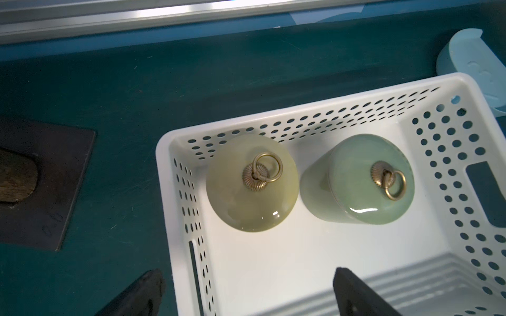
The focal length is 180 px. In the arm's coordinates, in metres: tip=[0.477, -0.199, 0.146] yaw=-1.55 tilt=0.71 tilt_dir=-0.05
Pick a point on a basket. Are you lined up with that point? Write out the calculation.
Basket: pixel (431, 259)
Spot straight below the gripper: (243, 241)
Offset right in the picture ≈ 0.244 m
Offset up in the picture ≈ -0.023 m
Picture right, in the arm's axes = (cos(yaw), sin(yaw)) = (cos(-1.55), sin(-1.55)) = (0.021, -1.000)
Picture up, in the arm's axes = (-sin(yaw), cos(yaw)) = (1.000, 0.021)
Move = offset right · picture right + offset up · picture up = 0.244 · (0.021, -1.000) + (-0.023) · (1.000, 0.021) = (-0.018, -0.244) m
Goal = tip + move = (0.477, -0.199) + (-0.018, -0.244) = (0.459, -0.443) m
Length of the move = √((-0.018)² + (-0.244)²) = 0.245 m
Lined up (within 0.02 m)? 0.245 ≥ 0.02, so no
